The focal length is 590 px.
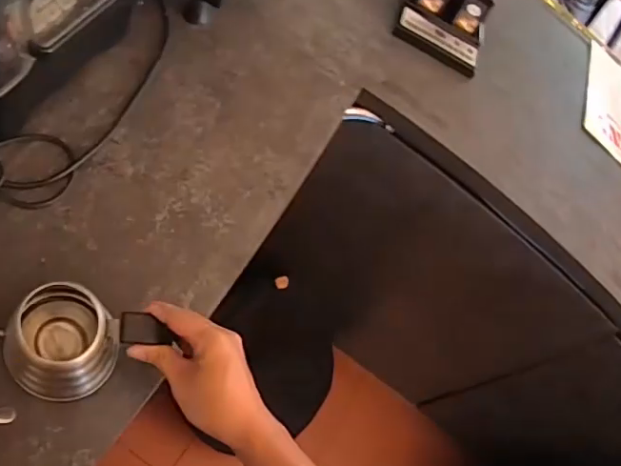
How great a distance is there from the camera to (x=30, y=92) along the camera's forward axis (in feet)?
2.00

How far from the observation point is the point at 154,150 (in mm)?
665

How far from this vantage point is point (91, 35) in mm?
664

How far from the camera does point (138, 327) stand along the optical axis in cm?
46.8

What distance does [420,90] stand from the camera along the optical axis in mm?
844

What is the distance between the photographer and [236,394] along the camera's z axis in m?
0.46

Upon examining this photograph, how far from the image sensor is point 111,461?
1.22 m

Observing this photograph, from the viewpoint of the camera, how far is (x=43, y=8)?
539mm
